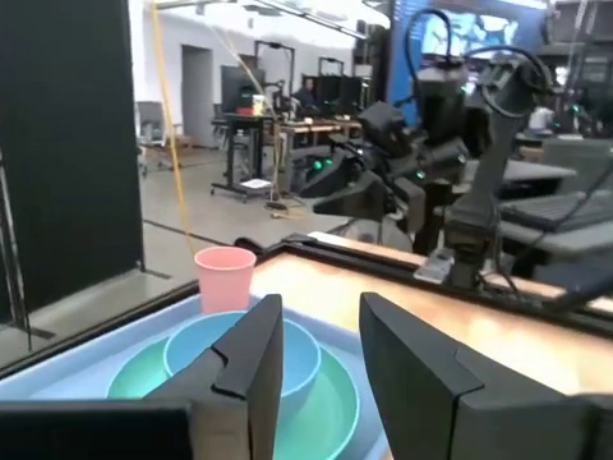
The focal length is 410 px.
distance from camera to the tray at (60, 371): 0.46 metres
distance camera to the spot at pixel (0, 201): 1.87 metres
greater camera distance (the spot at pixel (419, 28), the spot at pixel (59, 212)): the spot at pixel (59, 212)
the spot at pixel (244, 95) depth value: 4.95 metres
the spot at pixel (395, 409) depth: 0.08 metres
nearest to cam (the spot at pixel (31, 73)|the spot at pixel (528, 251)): the spot at pixel (528, 251)
